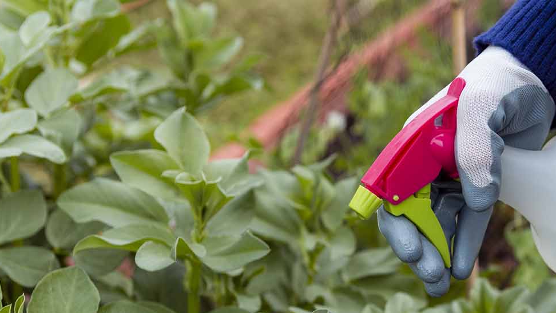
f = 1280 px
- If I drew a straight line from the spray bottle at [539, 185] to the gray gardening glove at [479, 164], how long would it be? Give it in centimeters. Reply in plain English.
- Around 6.6 cm.
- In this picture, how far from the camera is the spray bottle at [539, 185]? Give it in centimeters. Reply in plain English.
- Depth: 91.4 cm.
